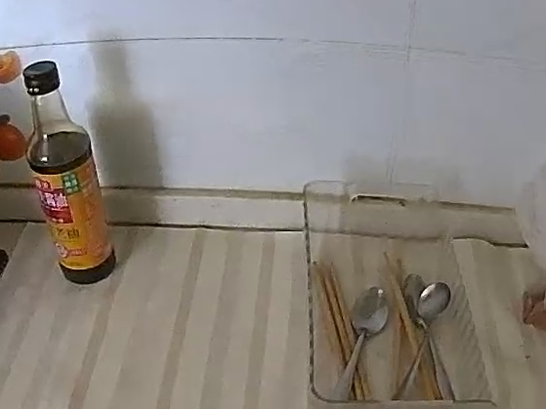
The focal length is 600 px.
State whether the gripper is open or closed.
Can't tell for sure; the gripper isn't clearly visible

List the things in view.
Sauce bottle, clear container, spoons, chopsticks, striped surface, wall

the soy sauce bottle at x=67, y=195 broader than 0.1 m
no

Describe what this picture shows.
A bottle of dark sauce with a yellow and red label stands on a striped surface against a pale wall, with a clear plastic container of spoons and chopsticks to its right.

